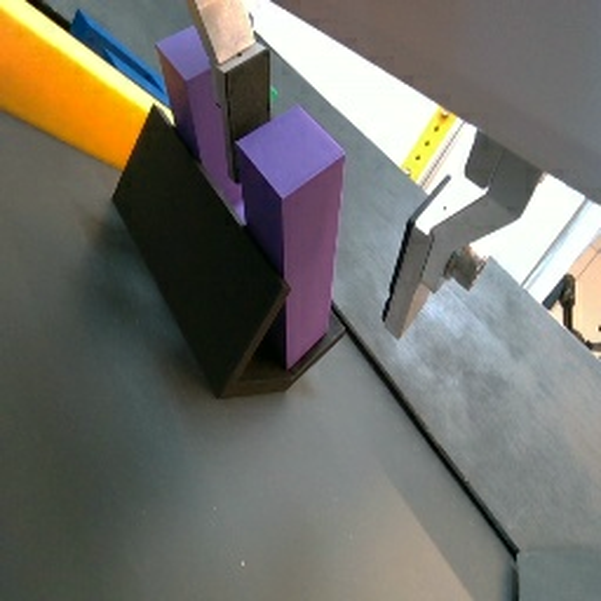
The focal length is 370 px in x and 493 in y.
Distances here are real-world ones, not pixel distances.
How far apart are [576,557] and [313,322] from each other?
0.25 metres

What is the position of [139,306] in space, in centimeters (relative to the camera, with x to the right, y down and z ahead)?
(-6.9, 0.1, 16.4)

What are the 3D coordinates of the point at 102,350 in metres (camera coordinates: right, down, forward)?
(-0.069, 0.013, 0.131)

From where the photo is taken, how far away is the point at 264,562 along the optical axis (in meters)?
0.12

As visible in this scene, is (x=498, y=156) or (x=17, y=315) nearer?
(x=498, y=156)

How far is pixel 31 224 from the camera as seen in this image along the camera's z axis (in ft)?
0.49

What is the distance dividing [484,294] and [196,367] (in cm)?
35.3

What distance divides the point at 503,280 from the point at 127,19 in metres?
0.50

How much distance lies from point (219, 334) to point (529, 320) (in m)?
0.37

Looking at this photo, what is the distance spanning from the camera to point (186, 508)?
0.11 metres

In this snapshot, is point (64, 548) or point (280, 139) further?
point (280, 139)

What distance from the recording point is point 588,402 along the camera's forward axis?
1.150 ft

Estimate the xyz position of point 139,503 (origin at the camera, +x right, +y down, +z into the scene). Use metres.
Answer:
(-0.043, 0.043, 0.103)

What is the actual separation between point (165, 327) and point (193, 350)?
15 mm

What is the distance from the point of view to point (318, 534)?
0.15 meters

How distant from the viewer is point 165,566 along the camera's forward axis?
9.7cm

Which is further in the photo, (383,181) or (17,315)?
(383,181)

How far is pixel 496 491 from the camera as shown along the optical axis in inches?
12.22

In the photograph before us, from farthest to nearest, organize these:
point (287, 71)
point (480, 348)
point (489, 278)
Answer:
point (287, 71)
point (489, 278)
point (480, 348)

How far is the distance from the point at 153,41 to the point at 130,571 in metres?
0.51

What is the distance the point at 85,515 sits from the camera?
9.1 cm

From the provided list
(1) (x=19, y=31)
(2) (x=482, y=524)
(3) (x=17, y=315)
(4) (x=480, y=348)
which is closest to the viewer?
(3) (x=17, y=315)

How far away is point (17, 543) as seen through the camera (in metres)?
0.08
